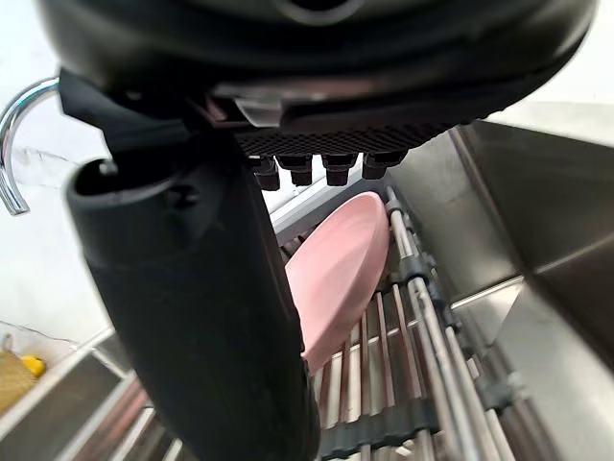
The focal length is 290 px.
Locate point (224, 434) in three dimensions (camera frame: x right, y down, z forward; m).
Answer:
(-0.019, 0.041, 0.061)

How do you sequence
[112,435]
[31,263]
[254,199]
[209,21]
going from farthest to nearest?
1. [31,263]
2. [112,435]
3. [254,199]
4. [209,21]

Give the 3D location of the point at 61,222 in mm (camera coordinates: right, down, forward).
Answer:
(-469, -26, 539)

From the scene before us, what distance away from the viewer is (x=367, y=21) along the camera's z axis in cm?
4.1

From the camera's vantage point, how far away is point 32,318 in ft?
2.007

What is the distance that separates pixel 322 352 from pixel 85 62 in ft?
0.495

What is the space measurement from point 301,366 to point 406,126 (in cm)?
6.3

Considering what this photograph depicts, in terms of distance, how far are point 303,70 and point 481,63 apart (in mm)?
29

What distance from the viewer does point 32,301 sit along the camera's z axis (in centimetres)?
59.6

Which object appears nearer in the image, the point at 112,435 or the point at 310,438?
the point at 310,438

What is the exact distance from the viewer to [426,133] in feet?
0.227

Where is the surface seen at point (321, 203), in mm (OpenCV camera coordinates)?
(9, -35, 310)

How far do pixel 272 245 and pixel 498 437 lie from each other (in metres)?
0.088

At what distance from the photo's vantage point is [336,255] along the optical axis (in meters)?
0.264

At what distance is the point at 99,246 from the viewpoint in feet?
0.151

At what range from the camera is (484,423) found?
0.282 ft

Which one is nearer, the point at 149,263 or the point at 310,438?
the point at 149,263

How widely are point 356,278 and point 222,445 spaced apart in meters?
0.113

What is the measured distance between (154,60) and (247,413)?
2.61 inches

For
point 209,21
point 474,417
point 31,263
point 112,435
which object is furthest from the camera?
point 31,263

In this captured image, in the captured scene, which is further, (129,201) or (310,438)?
(310,438)

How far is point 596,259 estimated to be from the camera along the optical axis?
0.142 metres

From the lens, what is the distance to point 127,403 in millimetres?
237
